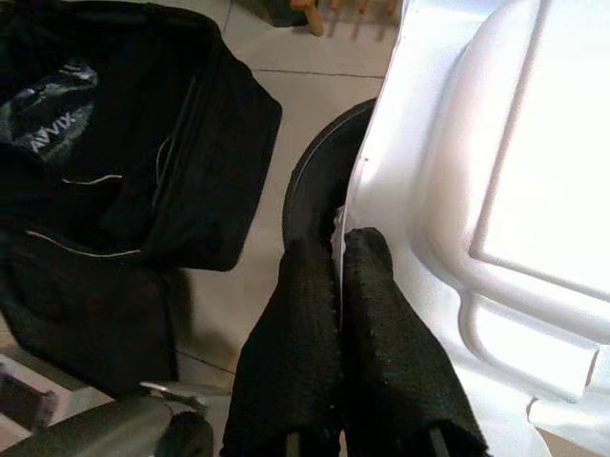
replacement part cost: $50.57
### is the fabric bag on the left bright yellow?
no, it's black

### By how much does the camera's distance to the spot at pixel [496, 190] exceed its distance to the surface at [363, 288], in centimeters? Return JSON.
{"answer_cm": 2.1}

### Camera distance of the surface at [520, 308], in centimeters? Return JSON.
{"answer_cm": 9.4}

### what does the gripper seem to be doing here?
gripping the edge of a white panel

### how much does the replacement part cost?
the replacement part costs $50.57.

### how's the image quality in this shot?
a bit grainy and soft, with dark shadows

